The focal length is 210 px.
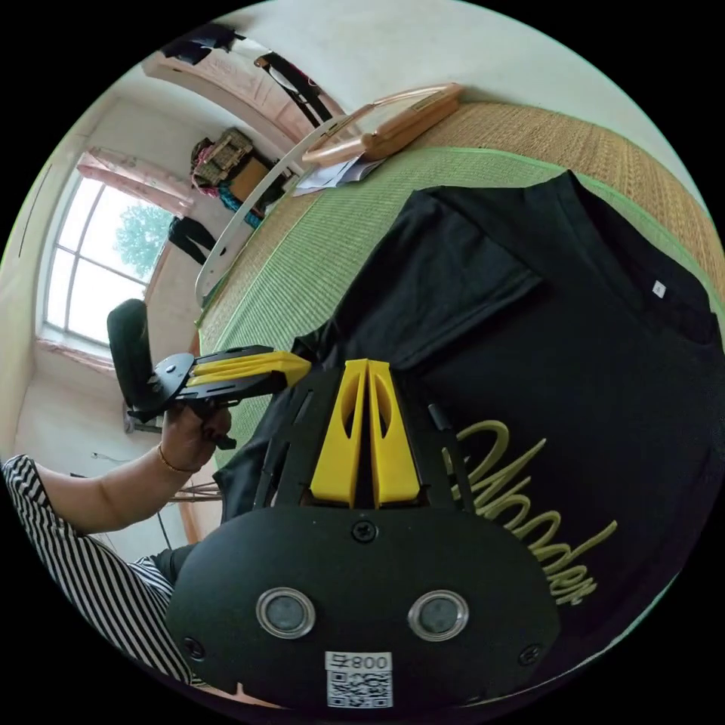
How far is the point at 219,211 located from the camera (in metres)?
2.33

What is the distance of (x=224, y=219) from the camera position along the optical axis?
2.46 meters

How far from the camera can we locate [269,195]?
206.9 cm

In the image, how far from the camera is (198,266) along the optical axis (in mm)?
2586

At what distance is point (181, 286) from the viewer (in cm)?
256.2

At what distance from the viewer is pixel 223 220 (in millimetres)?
2462

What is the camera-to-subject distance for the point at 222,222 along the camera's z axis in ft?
8.11
